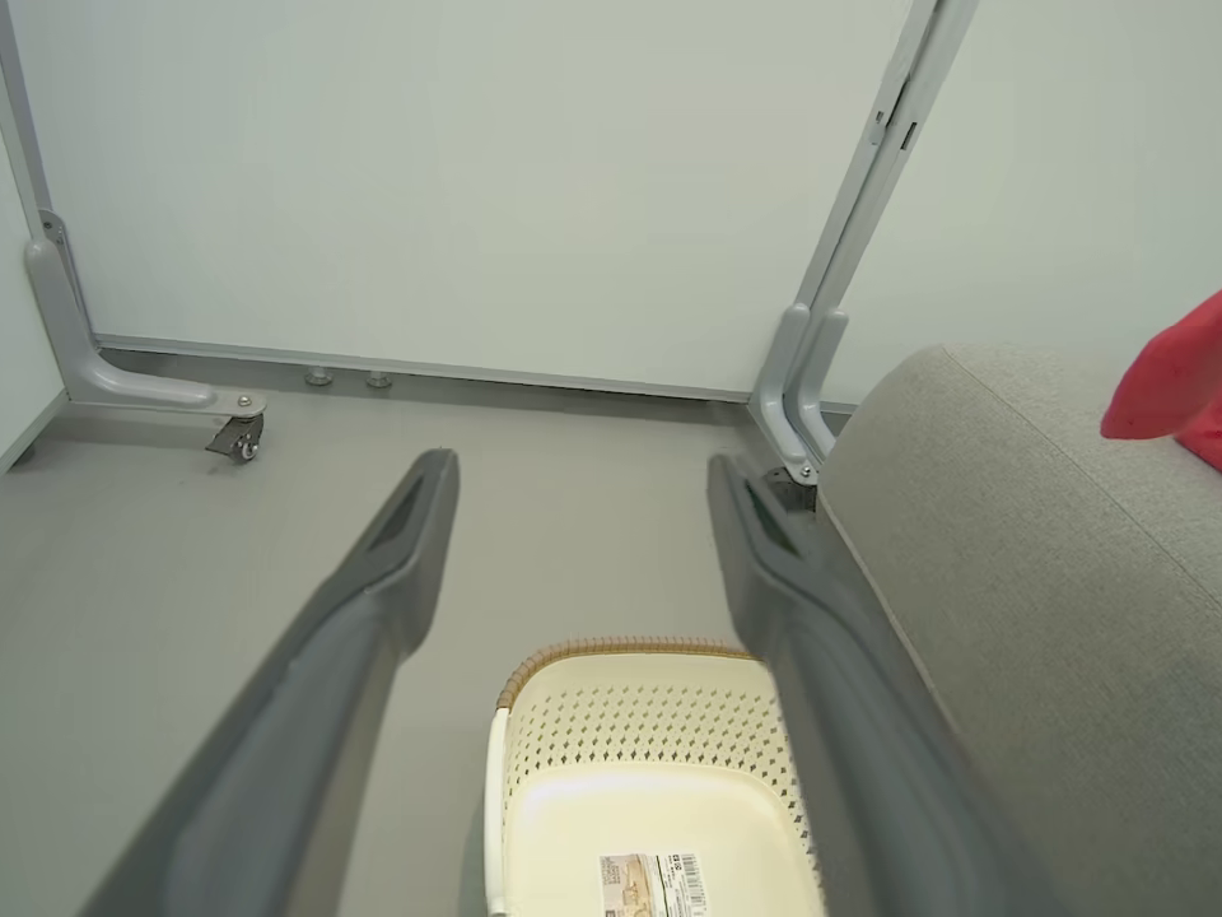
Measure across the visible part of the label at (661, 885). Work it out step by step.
Real span ≈ 8.1 cm
Endpoints: (601, 885), (703, 885)
Apparent span = 703 - 601 = 102 px
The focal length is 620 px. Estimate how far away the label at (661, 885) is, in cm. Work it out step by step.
Depth = focal length × real span / apparent span = 620 × 8.1 / 102 = 49.2 cm
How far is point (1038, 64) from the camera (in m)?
0.742
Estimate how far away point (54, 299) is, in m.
0.615
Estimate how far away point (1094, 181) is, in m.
0.842
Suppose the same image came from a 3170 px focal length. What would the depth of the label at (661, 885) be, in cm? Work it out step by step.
Depth = focal length × real span / apparent span = 3170 × 8.1 / 102 = 251.7 cm
